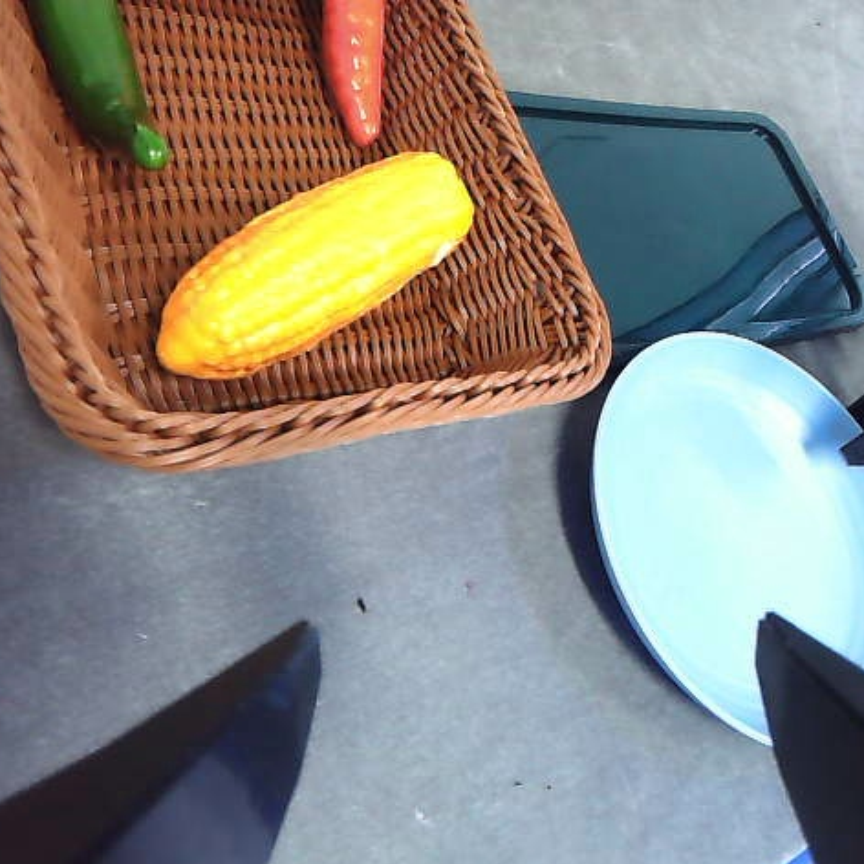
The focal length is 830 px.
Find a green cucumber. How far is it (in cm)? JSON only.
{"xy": [99, 74], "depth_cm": 28.7}
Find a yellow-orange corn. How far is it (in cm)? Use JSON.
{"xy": [315, 264], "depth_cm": 27.9}
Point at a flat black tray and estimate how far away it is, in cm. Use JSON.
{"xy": [674, 204], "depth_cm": 48.6}
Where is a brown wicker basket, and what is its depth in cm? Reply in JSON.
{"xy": [361, 412], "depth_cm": 25.4}
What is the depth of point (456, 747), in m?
0.291
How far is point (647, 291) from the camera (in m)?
0.440
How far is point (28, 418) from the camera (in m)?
0.263
